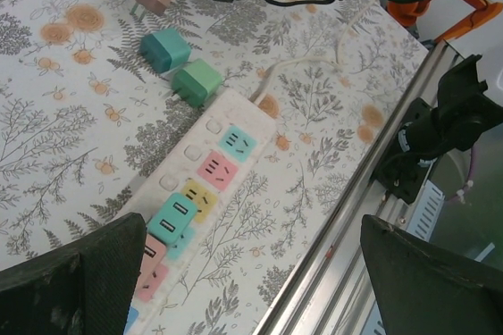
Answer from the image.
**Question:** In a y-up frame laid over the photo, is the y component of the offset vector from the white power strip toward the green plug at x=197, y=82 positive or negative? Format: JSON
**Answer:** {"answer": "positive"}

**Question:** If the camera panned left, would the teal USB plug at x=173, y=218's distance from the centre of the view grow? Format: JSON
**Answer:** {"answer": "no"}

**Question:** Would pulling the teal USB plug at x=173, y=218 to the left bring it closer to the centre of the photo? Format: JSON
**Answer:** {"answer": "no"}

